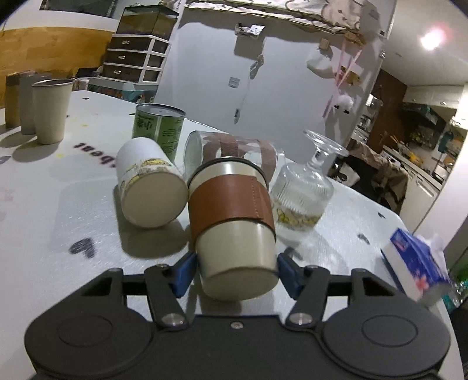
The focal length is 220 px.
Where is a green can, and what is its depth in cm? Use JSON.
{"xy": [160, 123], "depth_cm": 24.9}
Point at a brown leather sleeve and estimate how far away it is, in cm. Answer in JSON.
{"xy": [231, 197], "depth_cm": 13.3}
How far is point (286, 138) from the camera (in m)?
1.073
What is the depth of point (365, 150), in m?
0.947
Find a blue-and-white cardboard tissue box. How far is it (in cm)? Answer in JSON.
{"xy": [407, 264], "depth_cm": 22.3}
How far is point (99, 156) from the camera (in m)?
0.271
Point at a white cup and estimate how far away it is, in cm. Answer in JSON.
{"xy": [153, 191], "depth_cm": 17.3}
